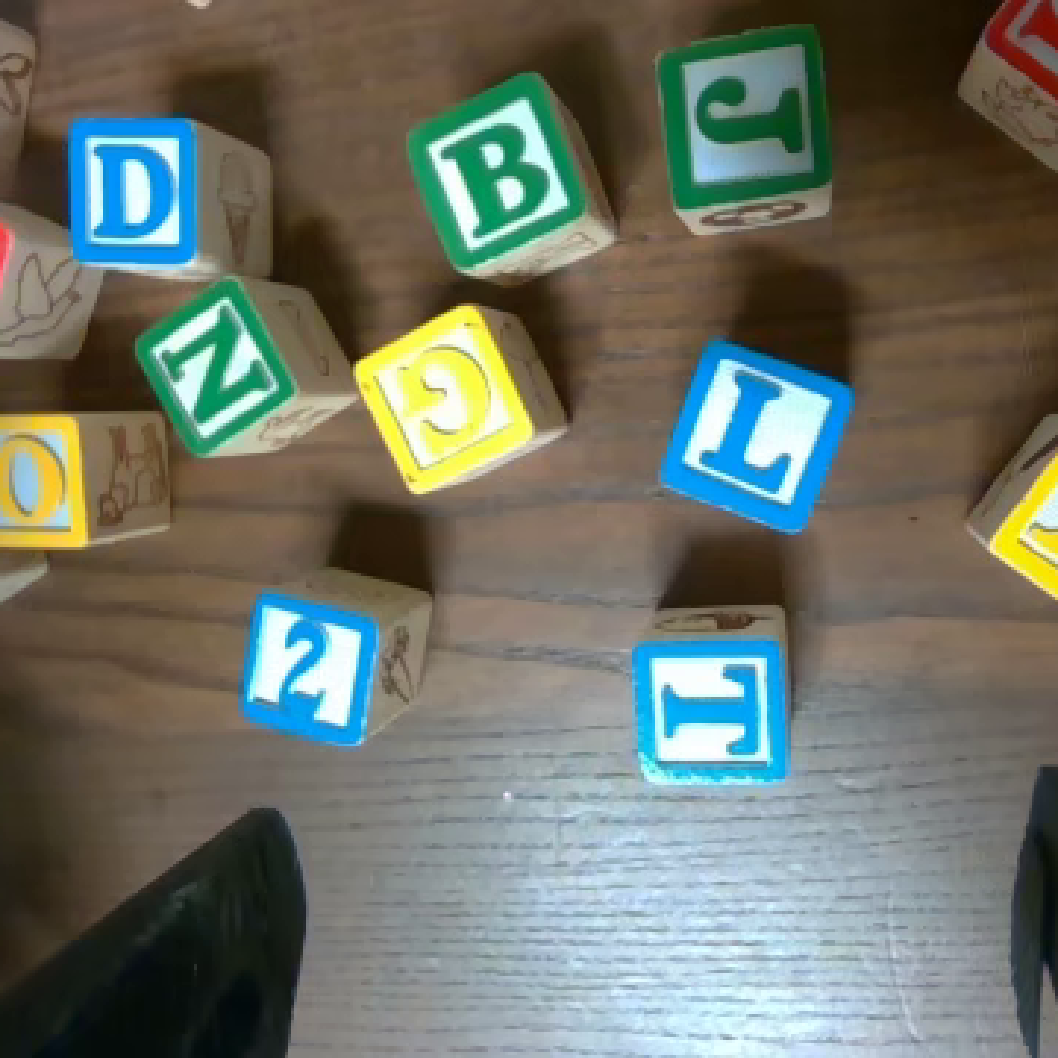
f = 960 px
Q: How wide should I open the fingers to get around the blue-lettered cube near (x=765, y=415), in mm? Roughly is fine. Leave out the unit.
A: 30
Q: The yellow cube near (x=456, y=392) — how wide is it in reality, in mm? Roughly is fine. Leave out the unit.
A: 36
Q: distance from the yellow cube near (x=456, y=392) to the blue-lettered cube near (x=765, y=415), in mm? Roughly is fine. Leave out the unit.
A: 62
